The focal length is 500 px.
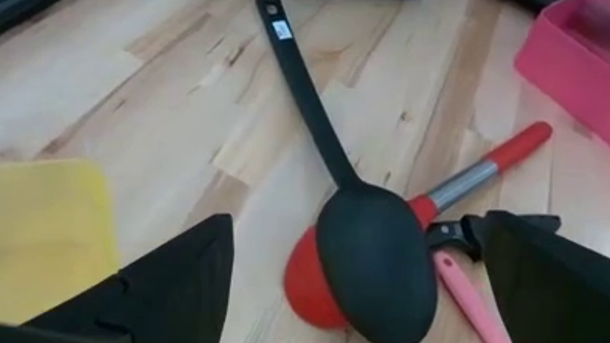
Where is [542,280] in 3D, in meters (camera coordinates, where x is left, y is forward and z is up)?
(-0.040, 0.084, -0.018)

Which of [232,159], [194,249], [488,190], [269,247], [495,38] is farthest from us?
[495,38]

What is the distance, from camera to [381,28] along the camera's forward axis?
1.712 ft

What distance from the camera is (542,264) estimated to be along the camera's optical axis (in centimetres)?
8.4

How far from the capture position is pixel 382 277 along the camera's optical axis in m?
0.290

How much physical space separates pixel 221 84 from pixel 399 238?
0.199m

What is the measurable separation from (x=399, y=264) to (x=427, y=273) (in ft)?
0.071

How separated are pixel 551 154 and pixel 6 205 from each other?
448 millimetres

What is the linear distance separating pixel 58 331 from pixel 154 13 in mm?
423

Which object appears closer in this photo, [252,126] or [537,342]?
[537,342]

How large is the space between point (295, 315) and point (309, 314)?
1.1 centimetres

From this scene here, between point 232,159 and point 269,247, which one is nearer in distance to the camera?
point 269,247

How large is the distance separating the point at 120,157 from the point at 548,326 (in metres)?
0.311

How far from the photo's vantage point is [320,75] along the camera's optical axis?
453mm

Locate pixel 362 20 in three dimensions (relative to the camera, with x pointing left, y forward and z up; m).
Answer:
(-0.061, 0.522, 0.159)

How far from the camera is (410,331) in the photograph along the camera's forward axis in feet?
0.948

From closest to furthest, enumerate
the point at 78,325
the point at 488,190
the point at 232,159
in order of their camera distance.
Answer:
the point at 78,325 → the point at 232,159 → the point at 488,190

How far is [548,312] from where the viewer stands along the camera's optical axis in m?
0.083

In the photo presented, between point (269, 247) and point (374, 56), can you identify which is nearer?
point (269, 247)

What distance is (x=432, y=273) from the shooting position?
0.310 m

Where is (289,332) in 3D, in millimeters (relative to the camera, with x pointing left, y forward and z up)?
(9, 304, -96)

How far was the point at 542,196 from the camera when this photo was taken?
0.436 meters

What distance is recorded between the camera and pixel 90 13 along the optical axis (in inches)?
16.43
